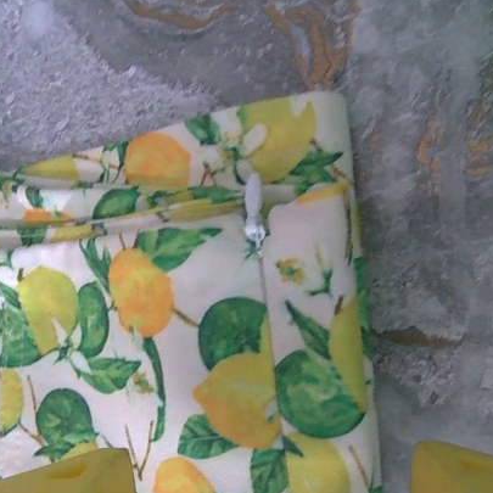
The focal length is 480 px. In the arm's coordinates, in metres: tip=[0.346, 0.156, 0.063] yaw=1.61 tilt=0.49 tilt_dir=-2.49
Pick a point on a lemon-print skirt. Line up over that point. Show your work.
Lemon-print skirt: pixel (150, 293)
Going straight down, the gripper lands at: (296, 434)
Gap right in the image ≈ -0.038 m
Gap up in the image ≈ 0.034 m
Image right, in the arm's axes = (cos(yaw), sin(yaw)) = (cos(1.61), sin(1.61)) = (-0.039, 0.999)
Image up, in the arm's axes = (-sin(yaw), cos(yaw)) = (-0.999, -0.039)
Move = gap right × image right + gap up × image up = -0.038 × (-0.039, 0.999) + 0.034 × (-0.999, -0.039) = (-0.032, -0.039) m
New position = tip + move = (0.346, 0.156) + (-0.032, -0.039) = (0.314, 0.117) m
Distance to move = √((-0.032)² + (-0.039)²) = 0.050 m
Lined up before the move (within 0.02 m)? 0.050 ≥ 0.02, so no
